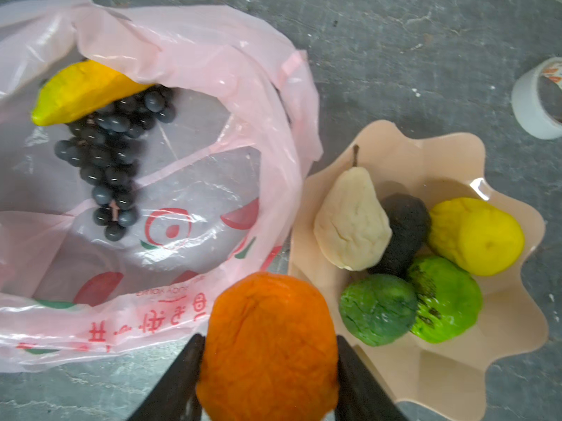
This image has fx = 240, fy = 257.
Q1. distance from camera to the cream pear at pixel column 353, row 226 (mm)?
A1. 202 millimeters

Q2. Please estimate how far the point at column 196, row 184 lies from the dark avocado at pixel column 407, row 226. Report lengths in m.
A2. 0.22 meters

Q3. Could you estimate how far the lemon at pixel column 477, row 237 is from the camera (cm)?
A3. 21 centimeters

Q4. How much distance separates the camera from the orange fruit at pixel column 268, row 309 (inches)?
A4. 3 inches

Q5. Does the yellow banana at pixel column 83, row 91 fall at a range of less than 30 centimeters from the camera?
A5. yes

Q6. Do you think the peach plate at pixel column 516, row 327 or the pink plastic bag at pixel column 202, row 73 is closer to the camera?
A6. the pink plastic bag

